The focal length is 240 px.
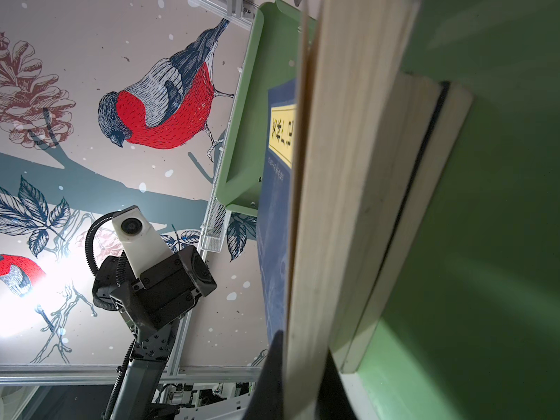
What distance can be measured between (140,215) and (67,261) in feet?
1.822

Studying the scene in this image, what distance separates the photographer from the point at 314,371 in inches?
2.69

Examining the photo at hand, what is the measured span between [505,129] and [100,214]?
809 mm

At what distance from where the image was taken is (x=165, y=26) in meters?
0.570

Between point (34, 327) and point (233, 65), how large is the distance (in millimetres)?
862

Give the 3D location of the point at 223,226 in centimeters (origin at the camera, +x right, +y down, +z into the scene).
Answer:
(-15.9, 4.3, 69.4)

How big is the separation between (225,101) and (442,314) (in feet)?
2.185

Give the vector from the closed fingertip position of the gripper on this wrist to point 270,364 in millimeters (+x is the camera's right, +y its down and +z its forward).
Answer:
(-10, -4, -20)

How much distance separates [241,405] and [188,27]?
0.818 metres

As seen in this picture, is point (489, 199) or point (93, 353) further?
point (93, 353)

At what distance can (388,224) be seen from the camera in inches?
3.72

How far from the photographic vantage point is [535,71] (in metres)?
0.067

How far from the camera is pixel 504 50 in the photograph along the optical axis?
7.7 centimetres

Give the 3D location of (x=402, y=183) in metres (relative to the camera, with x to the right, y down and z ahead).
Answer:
(0.049, -0.010, 0.090)

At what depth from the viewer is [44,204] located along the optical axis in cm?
63.8

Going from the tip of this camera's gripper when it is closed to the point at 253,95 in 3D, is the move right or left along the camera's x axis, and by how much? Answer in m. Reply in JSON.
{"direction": "left", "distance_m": 0.033}

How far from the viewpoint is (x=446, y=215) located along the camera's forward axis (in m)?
0.088

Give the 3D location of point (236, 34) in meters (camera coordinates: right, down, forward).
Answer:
(-0.107, -0.411, 0.596)

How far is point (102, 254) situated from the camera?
27.41 inches

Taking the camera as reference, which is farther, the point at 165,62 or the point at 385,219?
the point at 165,62

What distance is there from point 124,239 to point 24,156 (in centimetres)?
52.0

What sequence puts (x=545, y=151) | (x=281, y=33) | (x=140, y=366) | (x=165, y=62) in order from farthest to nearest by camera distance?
(x=165, y=62) → (x=140, y=366) → (x=281, y=33) → (x=545, y=151)

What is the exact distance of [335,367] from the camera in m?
0.072

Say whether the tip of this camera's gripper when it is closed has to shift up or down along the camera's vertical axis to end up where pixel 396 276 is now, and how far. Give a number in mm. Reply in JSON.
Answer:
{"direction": "up", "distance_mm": 21}

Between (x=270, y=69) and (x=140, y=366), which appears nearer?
(x=270, y=69)

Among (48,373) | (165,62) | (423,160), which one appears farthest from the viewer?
(48,373)

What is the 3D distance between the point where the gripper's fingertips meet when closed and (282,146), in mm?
113
